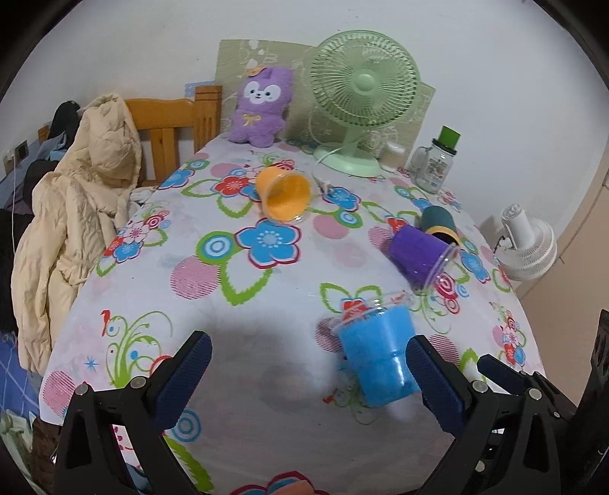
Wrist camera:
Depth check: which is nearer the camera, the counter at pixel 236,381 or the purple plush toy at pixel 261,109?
the counter
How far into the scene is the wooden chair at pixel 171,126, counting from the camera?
19.7 inches
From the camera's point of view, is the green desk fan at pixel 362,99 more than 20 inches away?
nope
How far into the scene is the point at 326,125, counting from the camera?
22.1 inches
